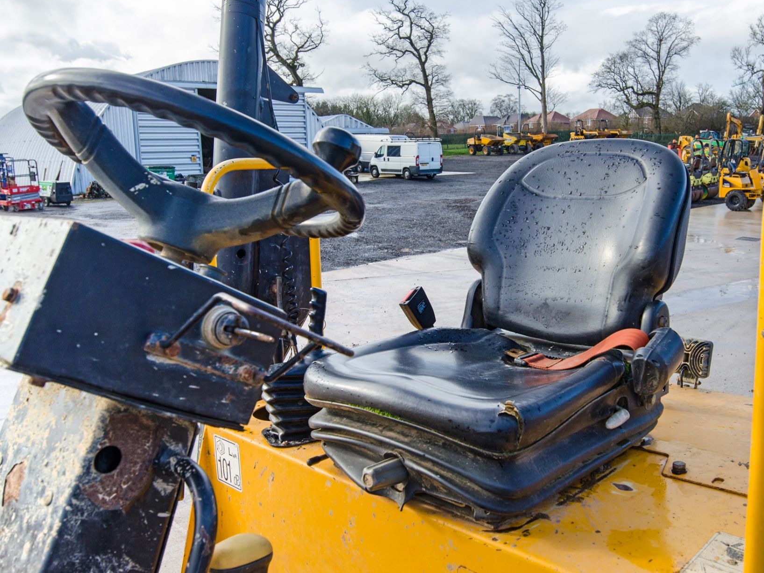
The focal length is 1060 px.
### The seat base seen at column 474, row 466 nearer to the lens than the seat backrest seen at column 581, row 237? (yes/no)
yes

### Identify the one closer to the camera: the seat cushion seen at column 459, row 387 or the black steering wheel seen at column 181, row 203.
black steering wheel

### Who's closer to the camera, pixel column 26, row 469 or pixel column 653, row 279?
pixel column 26, row 469

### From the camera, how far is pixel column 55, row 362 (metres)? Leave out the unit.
1.11

